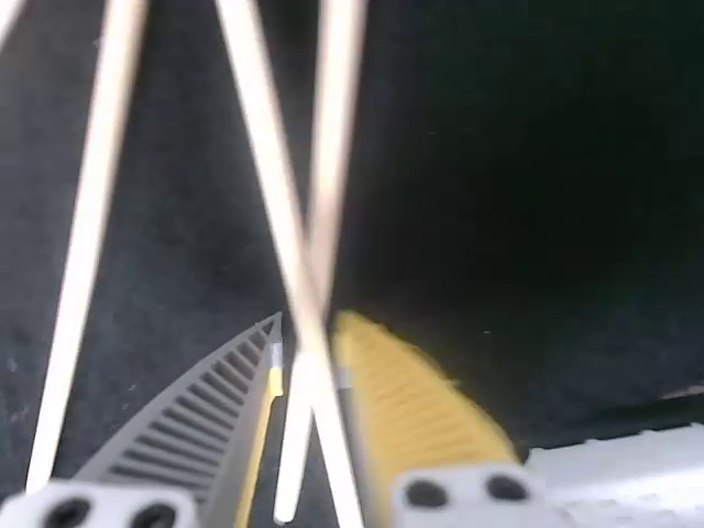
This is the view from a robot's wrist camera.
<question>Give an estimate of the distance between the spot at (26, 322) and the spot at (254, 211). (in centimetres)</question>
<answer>The distance separating the spot at (26, 322) and the spot at (254, 211) is roughly 7.3 cm.</answer>
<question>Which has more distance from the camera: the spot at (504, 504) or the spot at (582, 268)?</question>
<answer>Given the spot at (582, 268) and the spot at (504, 504), the farther one from the lens is the spot at (582, 268).</answer>
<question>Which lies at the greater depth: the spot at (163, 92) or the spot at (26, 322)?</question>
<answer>Of the pair the spot at (163, 92) and the spot at (26, 322), the one farther out is the spot at (26, 322).</answer>
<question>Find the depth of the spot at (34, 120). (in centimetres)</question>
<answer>Along the camera's viewing axis, the spot at (34, 120) is 11.9 cm out.</answer>
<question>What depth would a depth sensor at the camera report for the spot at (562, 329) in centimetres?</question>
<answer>In this image, the depth of the spot at (562, 329) is roughly 13.3 cm.</answer>
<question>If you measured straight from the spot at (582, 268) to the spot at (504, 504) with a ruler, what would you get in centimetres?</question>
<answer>The distance of the spot at (582, 268) from the spot at (504, 504) is about 7.3 cm.</answer>
